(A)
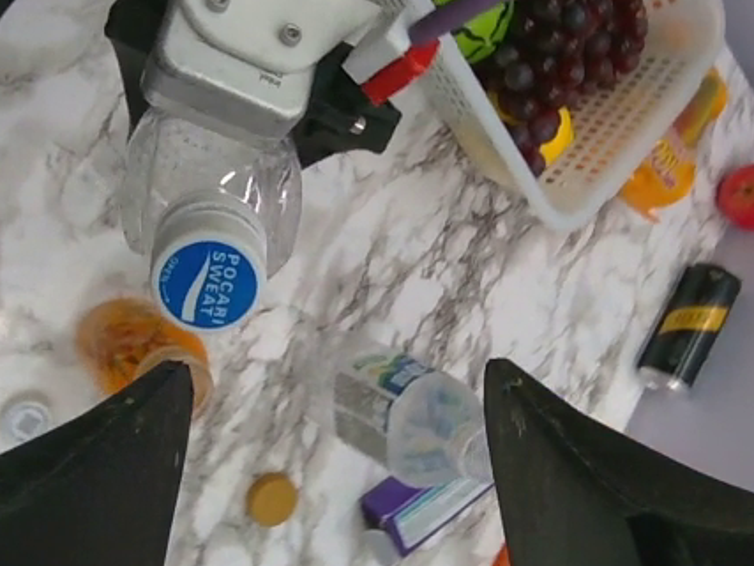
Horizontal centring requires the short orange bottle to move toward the right.
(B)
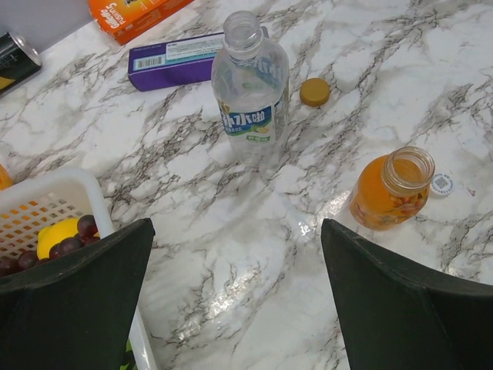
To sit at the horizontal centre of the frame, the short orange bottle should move left.
